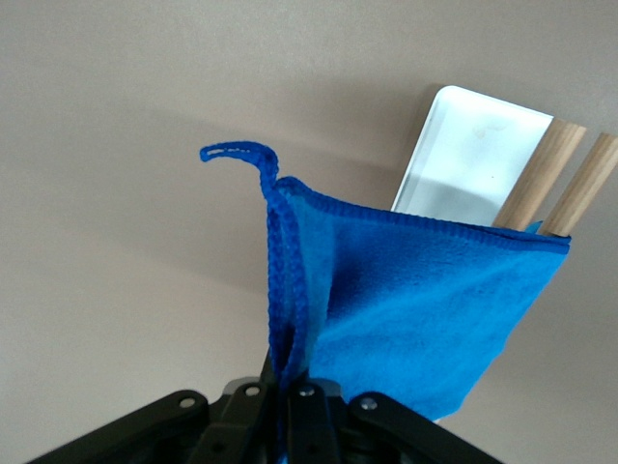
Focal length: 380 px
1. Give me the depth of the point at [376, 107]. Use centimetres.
30.3cm
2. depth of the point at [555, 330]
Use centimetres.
36.5cm
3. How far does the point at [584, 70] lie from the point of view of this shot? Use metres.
0.277m
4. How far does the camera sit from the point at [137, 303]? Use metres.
0.405m
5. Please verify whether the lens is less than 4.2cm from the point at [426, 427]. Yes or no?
No
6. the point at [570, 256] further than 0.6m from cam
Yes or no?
No
